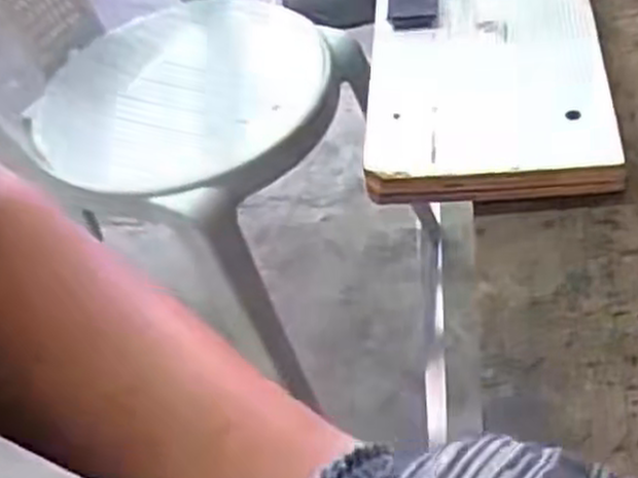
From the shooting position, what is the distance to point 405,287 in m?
1.324

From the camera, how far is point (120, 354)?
1.061 feet

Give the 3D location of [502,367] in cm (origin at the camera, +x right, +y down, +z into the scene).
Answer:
(7.4, 5.2, 32.0)

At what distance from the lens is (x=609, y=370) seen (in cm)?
30.6

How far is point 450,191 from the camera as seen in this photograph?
1.245 feet

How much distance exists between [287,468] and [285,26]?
38.37 inches

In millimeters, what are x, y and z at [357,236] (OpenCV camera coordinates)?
(72, -4, 1456)

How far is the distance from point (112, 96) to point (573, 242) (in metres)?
0.963

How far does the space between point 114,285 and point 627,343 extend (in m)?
0.208

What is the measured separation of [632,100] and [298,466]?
0.257 metres

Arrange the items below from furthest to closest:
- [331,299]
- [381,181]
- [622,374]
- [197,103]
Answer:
[331,299] > [197,103] > [381,181] > [622,374]

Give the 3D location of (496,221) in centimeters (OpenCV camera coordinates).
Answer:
(8.3, -0.8, 36.9)

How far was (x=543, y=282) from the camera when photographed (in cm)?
34.1

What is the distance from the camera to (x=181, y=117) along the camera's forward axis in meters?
1.146

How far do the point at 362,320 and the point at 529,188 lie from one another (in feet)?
3.019

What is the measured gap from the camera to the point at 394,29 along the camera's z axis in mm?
455

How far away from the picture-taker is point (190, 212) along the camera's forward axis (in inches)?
39.17

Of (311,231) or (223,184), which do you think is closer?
(223,184)

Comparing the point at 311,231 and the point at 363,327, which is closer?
the point at 363,327

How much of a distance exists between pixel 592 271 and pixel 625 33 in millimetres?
179

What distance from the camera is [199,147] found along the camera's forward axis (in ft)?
3.669

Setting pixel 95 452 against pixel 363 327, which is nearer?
pixel 95 452

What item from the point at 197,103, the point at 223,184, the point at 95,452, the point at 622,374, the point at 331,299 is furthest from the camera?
the point at 331,299
